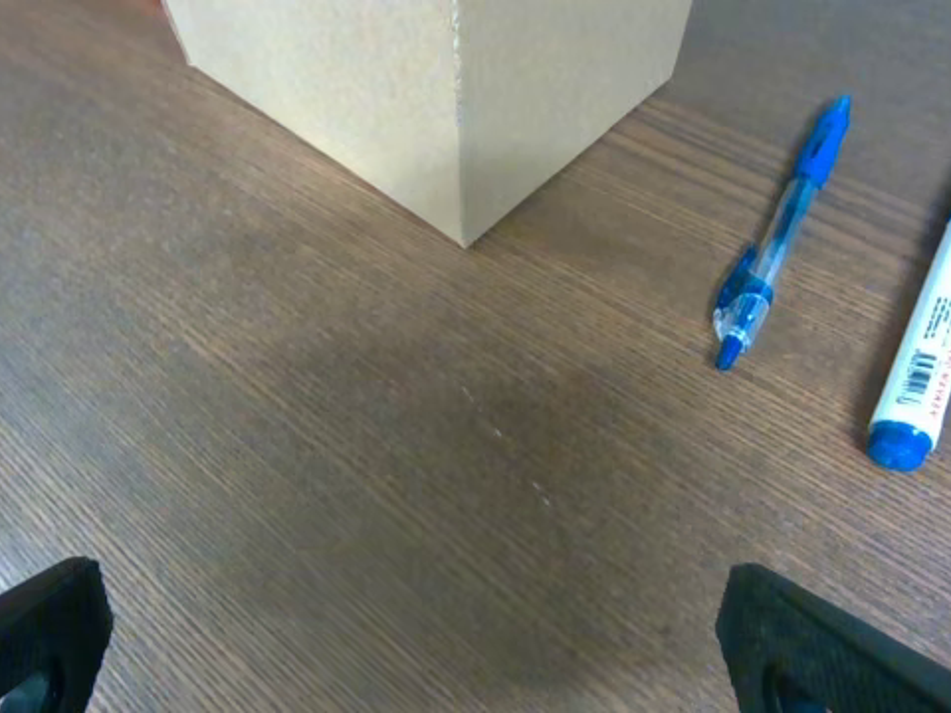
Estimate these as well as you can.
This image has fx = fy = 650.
> Which sideways direction, as seen in the image, moves the gripper toward the blue marker near (x=908, y=416)?
right
> To back the gripper away from the pen near (x=745, y=298) along the image's horizontal axis, should it move left or right?
left
> Is the gripper's fingertip position past the pen near (x=745, y=298) after moving 20 centimetres forward?
yep
> To be placed on the blue marker near (x=908, y=416), does the pen near (x=745, y=298) have to go down or up in the frame?
down
